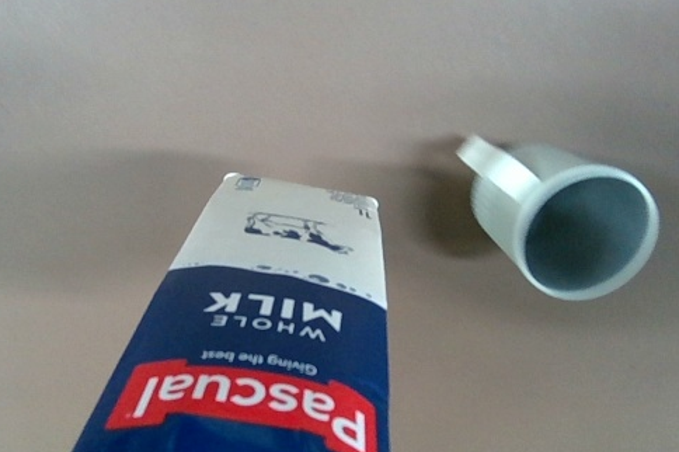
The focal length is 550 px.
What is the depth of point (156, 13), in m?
0.357
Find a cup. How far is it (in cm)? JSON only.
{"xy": [574, 219], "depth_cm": 38.9}
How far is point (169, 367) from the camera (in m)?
0.120
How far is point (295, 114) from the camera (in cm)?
38.3
